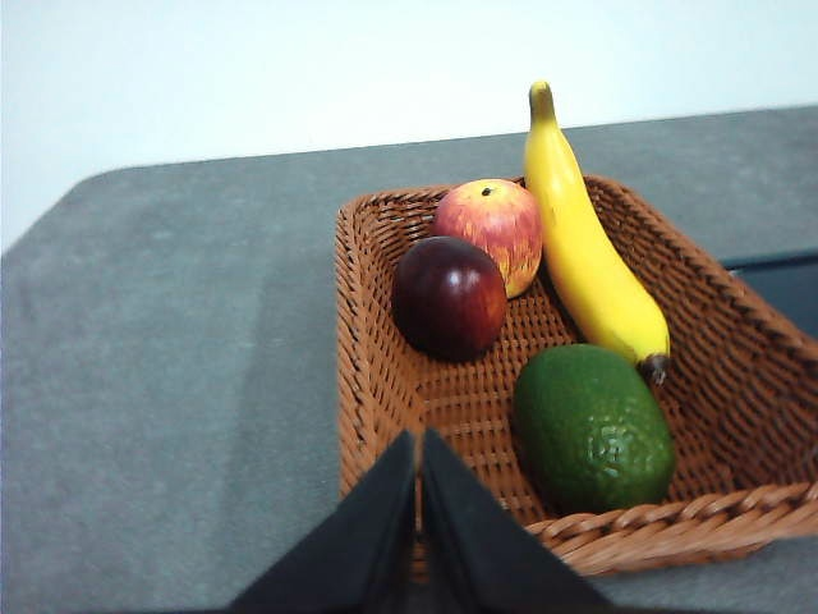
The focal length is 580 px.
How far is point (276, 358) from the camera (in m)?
0.351
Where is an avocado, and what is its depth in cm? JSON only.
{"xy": [594, 429], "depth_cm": 21.6}
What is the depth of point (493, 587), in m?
0.069
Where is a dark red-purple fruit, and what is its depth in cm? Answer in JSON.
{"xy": [447, 296], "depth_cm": 29.7}
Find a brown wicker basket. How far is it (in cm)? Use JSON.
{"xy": [372, 385], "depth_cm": 23.8}
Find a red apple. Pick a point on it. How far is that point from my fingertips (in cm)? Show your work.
Where the fingertips would meet: at (423, 447), depth ≈ 12.3 cm
Red apple: at (492, 228), depth ≈ 33.6 cm
Ahead = object depth − fingertip depth = 33.6 − 12.3 = 21.3 cm
Right of the fingertips ≈ 4.2 cm
Down from the fingertips ≈ -7.6 cm
Total distance = √(ahead² + right² + down²) = √(21.3² + 4.2² + (-7.6)²) = 23.0 cm
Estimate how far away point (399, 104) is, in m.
0.681
